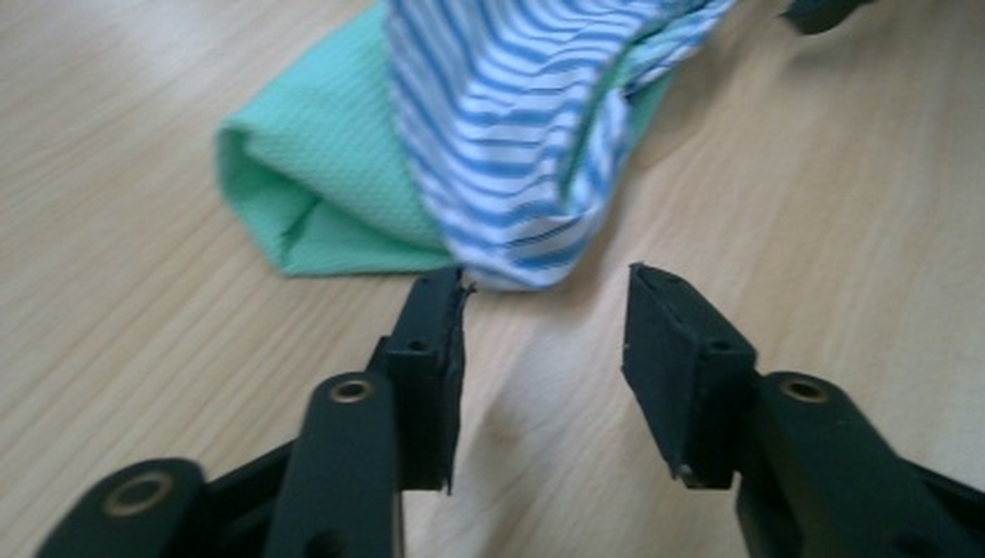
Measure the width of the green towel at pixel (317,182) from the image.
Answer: 59 millimetres
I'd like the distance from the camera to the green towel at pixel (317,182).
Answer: 150 millimetres
